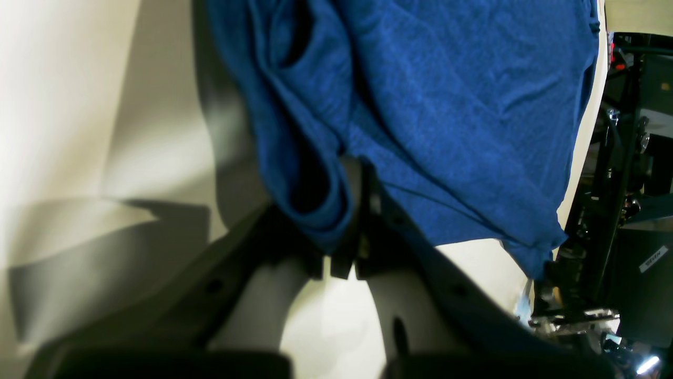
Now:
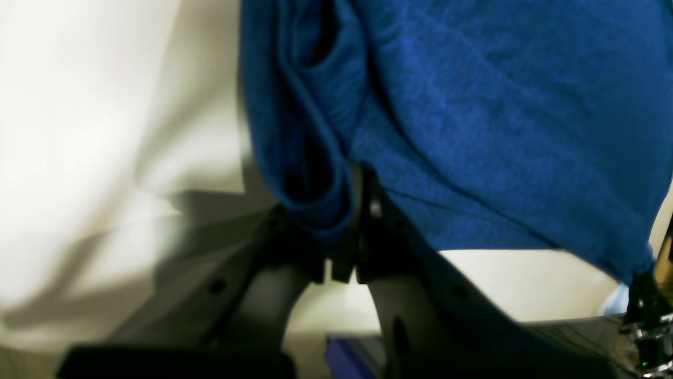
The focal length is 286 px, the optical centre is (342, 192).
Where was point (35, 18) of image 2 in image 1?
out of view
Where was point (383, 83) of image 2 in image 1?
moved
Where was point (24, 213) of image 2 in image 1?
out of view
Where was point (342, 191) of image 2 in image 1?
moved
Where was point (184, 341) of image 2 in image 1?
on the gripper
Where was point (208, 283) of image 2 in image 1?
on the gripper
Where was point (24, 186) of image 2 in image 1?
out of view
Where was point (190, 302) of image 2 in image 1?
on the gripper
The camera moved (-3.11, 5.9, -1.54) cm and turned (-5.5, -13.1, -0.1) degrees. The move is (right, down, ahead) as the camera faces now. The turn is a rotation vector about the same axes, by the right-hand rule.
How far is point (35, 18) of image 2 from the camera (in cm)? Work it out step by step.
In image 1: out of view, so can't triangulate
Estimated depth ≈ 7.3 cm
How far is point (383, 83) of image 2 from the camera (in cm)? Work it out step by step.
In image 1: it moved, so can't triangulate
Estimated depth ≈ 12.0 cm
